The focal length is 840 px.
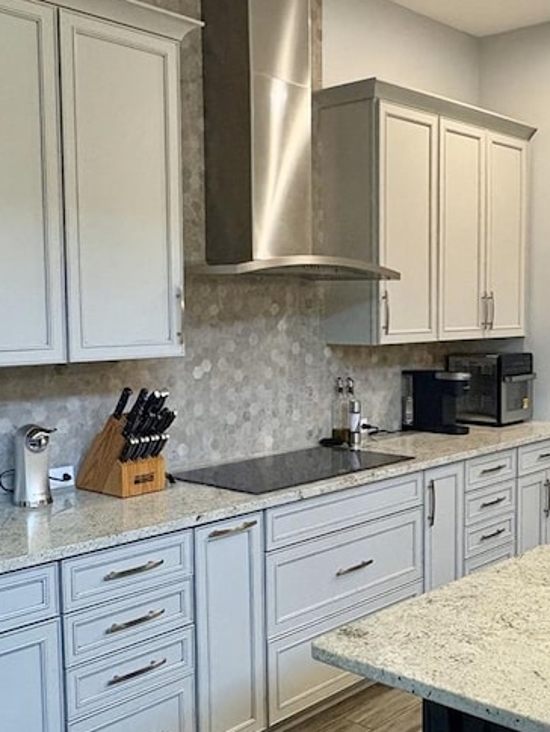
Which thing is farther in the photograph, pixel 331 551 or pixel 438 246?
pixel 438 246

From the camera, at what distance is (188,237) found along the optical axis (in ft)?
10.6

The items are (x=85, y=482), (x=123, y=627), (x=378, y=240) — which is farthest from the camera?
(x=378, y=240)

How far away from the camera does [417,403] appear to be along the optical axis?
415 cm

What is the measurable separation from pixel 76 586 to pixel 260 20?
2090 mm

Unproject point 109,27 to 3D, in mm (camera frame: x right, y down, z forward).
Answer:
(-498, -1030, 2650)

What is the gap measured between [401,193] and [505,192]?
2.64ft

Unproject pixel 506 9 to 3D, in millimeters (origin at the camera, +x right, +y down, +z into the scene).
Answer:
(1138, -1748, 4084)

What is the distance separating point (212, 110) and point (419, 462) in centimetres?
158

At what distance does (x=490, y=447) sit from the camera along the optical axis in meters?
3.65

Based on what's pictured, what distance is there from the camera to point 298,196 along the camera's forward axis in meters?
3.28

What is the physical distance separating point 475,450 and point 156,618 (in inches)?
66.0

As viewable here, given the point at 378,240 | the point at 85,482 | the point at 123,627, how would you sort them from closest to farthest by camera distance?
the point at 123,627, the point at 85,482, the point at 378,240

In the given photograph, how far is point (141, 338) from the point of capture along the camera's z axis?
2.77 meters

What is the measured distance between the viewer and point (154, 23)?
2.75m

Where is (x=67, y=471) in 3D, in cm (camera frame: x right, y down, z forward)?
(-69, 36, 290)

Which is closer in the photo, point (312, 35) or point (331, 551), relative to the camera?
point (331, 551)

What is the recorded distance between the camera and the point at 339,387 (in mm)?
3861

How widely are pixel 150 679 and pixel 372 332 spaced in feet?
5.71

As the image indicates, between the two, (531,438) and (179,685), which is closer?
(179,685)

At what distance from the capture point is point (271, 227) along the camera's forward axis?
10.4 ft

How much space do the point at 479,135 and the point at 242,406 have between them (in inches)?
70.4

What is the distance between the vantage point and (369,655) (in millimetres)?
1433
